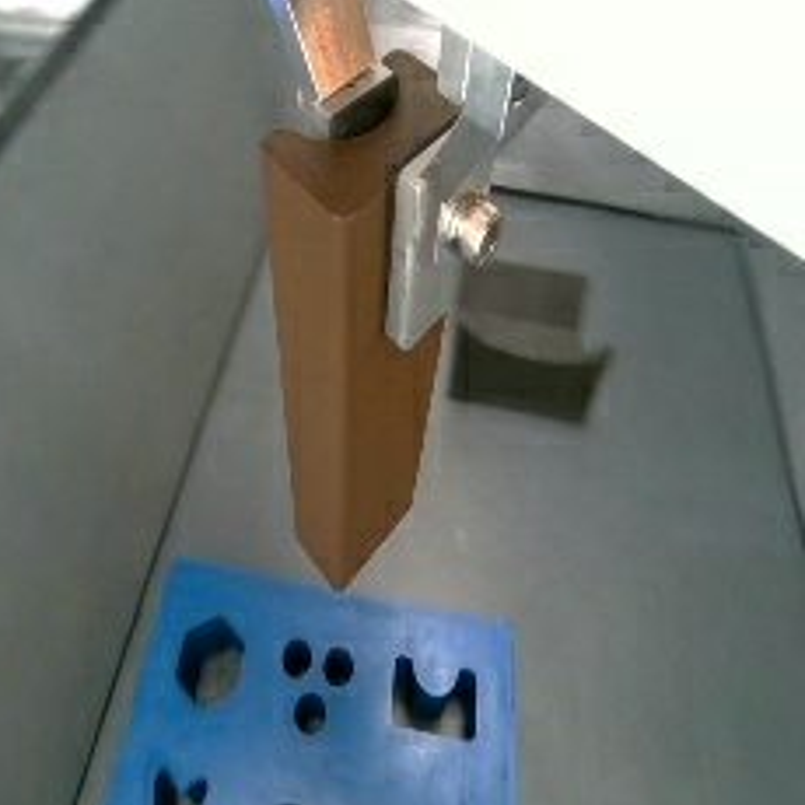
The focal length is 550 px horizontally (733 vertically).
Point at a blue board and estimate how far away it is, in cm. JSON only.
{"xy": [260, 705], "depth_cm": 33.0}
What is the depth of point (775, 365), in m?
0.495
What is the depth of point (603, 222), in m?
0.594
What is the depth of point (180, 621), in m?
0.355
